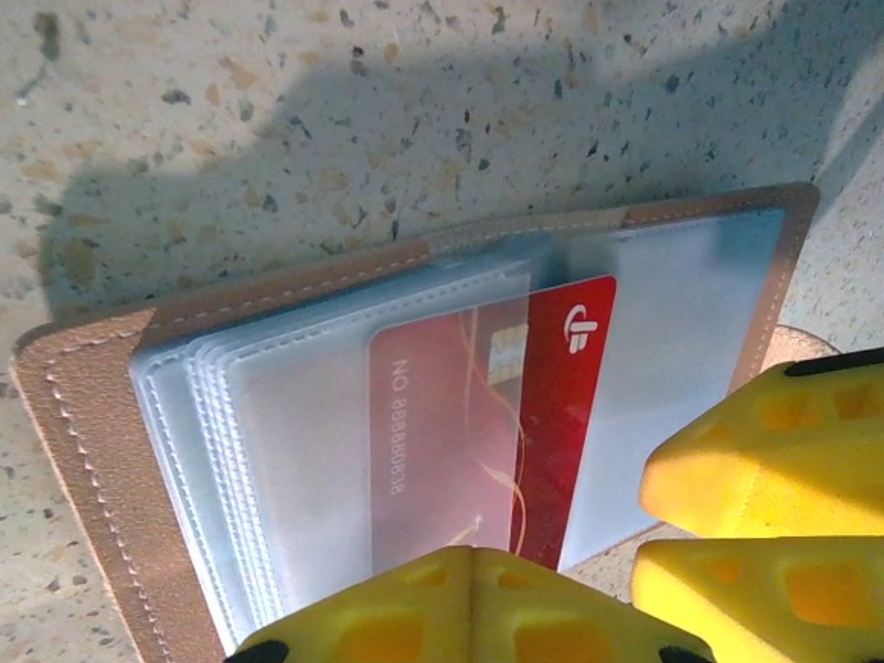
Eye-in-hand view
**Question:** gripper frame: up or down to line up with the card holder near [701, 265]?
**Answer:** up

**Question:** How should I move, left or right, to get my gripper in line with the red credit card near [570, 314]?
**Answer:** right

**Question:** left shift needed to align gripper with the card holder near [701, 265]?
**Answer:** No

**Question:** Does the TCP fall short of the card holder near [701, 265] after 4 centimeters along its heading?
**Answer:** Yes

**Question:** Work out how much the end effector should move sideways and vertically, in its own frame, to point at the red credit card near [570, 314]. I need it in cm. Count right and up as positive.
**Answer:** 1.9, 2.9

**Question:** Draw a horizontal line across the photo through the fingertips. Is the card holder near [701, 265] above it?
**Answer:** Yes

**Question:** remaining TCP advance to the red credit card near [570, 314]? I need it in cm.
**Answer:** 4.0

